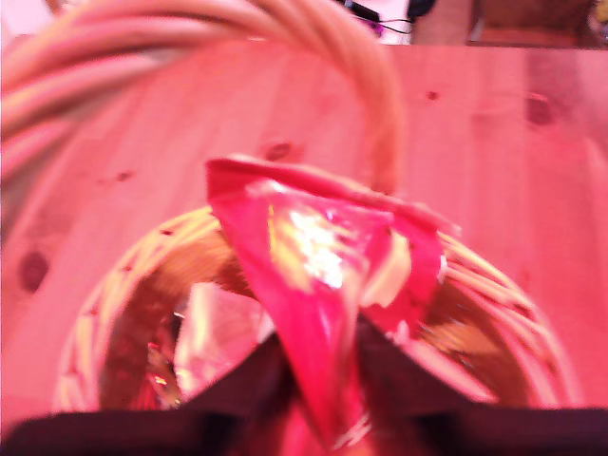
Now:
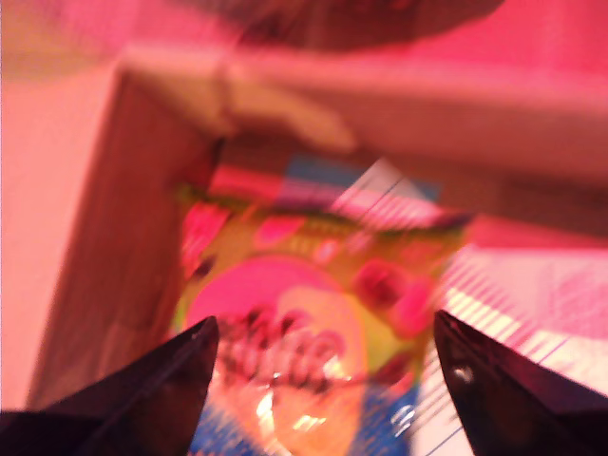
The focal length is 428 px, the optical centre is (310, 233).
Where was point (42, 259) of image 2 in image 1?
out of view
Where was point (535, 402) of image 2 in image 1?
on the gripper
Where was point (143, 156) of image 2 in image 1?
out of view
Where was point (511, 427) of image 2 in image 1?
on the gripper
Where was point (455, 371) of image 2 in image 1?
on the gripper
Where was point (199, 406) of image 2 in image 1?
on the gripper
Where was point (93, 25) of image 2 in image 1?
out of view
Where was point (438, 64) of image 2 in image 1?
out of view
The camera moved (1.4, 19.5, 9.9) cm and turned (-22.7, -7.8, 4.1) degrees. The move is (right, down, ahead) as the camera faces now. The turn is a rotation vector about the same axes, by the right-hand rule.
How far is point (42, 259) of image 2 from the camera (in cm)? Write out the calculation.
Match in image 1: out of view, so can't triangulate
Estimated depth ≈ 13.0 cm
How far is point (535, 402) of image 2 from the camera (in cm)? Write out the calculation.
Match in image 1: it moves with the camera, so can't triangulate
Estimated depth ≈ 8.2 cm
